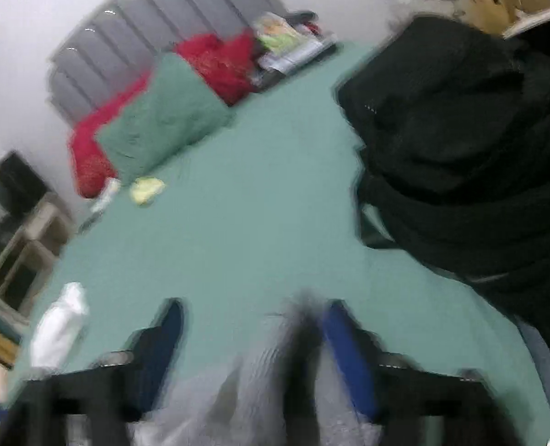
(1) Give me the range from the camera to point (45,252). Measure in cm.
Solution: 138.3 centimetres
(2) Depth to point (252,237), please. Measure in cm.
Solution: 39.3 centimetres
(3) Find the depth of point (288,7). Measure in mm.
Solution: 1320 millimetres
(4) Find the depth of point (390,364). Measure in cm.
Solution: 7.0 centimetres
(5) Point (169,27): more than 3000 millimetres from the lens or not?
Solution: Nope
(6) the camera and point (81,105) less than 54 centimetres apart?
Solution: Nope
